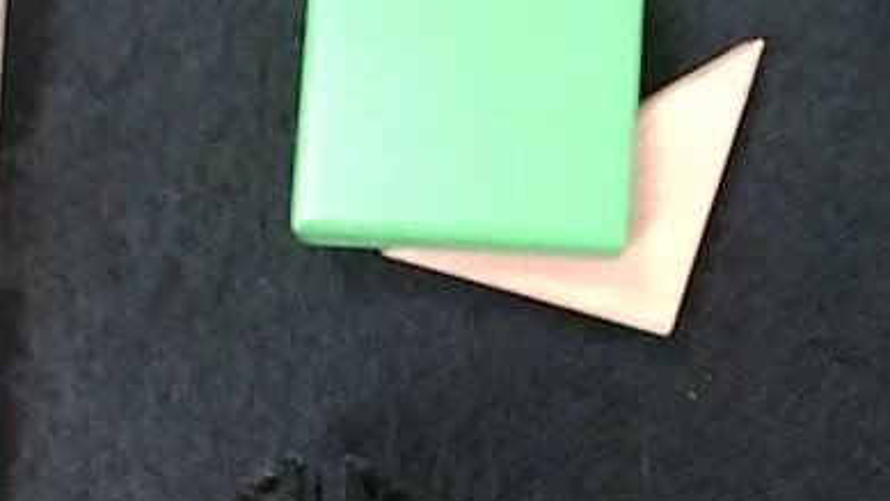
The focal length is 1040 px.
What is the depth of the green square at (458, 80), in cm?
10.9
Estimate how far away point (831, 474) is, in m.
0.13
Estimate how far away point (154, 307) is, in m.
0.12
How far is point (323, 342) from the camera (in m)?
0.13
